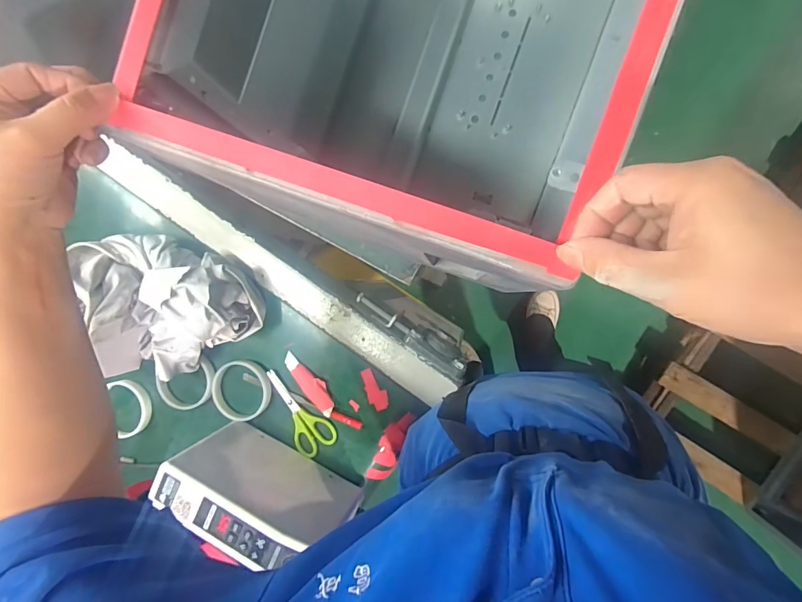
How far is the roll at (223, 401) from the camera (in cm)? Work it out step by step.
Edges: (241, 360), (241, 422)
Actual size: about 8.7 cm
Size in pixels = 422 - 360 = 62 px
Focal length: about 410 px
Distance = focal length * actual size / size in pixels = 410 * 8.7 / 62 = 57.5 cm
